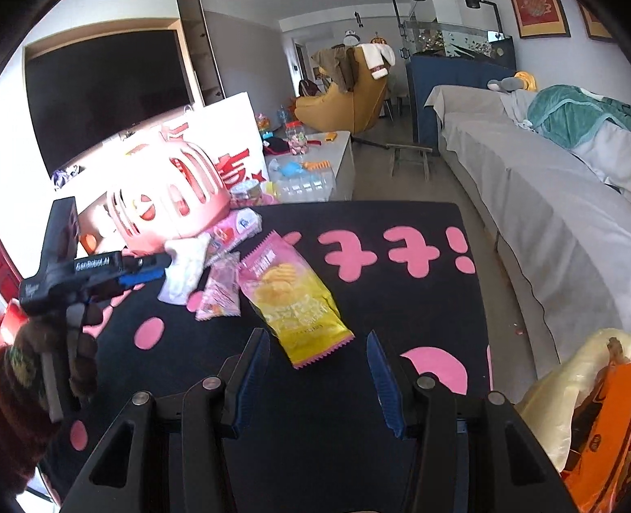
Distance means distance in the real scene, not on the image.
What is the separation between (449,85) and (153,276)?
7.077ft

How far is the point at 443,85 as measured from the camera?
4.429ft

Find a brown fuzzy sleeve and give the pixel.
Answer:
(13, 428)

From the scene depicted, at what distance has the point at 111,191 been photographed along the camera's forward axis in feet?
0.887

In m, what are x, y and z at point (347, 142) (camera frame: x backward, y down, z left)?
(-1.068, -0.530, -0.147)

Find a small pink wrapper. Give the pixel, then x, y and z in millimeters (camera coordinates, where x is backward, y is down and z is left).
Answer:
[220, 292], at (-213, 32, 86)

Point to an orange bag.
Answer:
(603, 434)

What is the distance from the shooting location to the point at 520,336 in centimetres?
56.0

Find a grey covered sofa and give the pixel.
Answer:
(542, 190)

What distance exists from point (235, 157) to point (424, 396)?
652mm

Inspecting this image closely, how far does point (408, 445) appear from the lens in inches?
4.20

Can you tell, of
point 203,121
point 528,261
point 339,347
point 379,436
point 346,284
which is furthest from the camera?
point 528,261

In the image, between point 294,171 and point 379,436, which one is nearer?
point 379,436

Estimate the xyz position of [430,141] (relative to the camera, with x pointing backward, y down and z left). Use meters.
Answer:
(-1.735, -0.956, -0.934)

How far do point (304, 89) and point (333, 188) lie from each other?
4.102 m

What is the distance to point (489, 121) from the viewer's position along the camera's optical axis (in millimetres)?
1052

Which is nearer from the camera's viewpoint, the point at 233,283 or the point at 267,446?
the point at 267,446

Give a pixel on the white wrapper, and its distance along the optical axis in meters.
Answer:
[185, 271], 0.234 meters

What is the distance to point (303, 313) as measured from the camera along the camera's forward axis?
17.7 cm

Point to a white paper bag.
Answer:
(234,129)

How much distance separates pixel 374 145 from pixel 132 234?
7.352ft

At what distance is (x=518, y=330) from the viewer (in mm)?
579

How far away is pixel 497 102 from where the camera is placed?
1189mm
